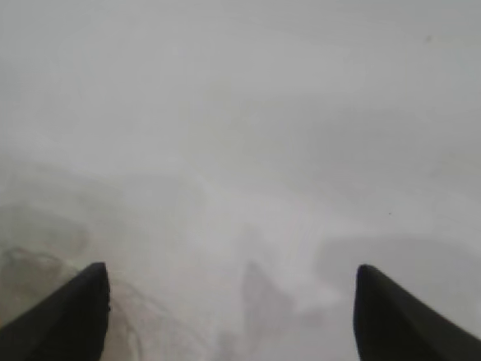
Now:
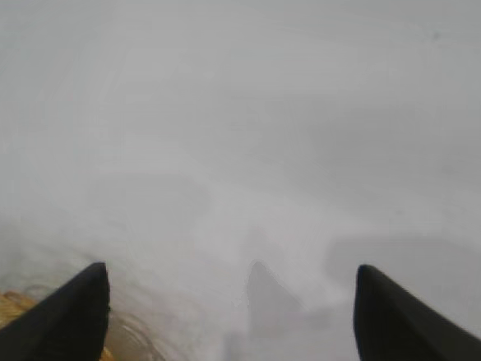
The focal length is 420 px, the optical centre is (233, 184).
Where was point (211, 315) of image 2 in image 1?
[203, 315]
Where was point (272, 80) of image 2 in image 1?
[267, 79]
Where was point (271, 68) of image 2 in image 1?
[266, 67]
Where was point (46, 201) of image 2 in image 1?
[33, 198]
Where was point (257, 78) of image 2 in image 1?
[252, 76]
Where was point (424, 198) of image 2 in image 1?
[418, 199]
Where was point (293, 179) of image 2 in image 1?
[287, 178]
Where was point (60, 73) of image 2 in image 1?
[49, 67]
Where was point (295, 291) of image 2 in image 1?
[288, 291]
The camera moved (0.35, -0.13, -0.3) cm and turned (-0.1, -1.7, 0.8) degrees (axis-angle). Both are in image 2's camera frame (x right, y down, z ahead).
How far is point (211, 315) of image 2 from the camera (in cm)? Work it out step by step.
Same point in image 1: (203, 315)
Lens distortion: small
Corrected for the turn = (203, 315) rotated by (0.1, 1.7, -0.8) degrees = (217, 314)
Shift in x = 217 - 211 = 6 px, too small to triangulate
Depth by eye ≈ 24.7 cm
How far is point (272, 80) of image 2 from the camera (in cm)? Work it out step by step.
Same point in image 1: (267, 79)
Lens distortion: small
Corrected for the turn = (267, 79) rotated by (0.1, 1.7, -0.8) degrees = (278, 77)
Shift in x = 278 - 272 = 6 px, too small to triangulate
Depth by eye ≈ 28.3 cm
